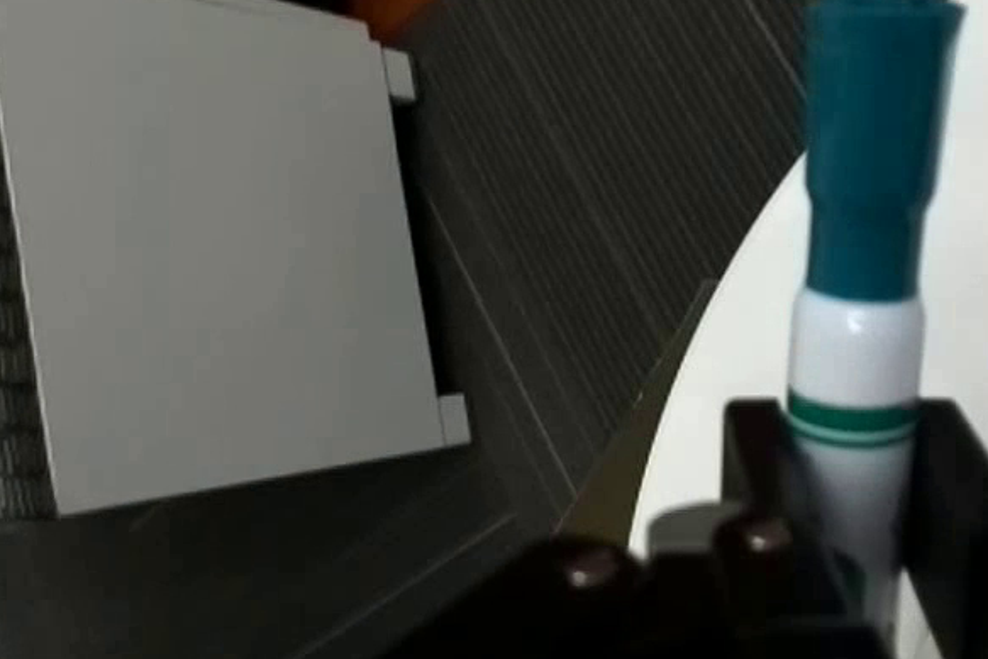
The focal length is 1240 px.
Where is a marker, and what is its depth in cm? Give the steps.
Location: (878, 31)
Edges: (797, 299), (923, 314)
Apparent span = √((923 − 797)² + (314 − 299)²) = 127 px
Actual span ≈ 1.5 cm
Depth = focal length × actual span / apparent span = 1240 × 1.5 / 127 = 14.6 cm
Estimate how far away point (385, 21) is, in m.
1.375
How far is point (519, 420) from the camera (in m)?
1.289
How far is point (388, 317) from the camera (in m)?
1.253
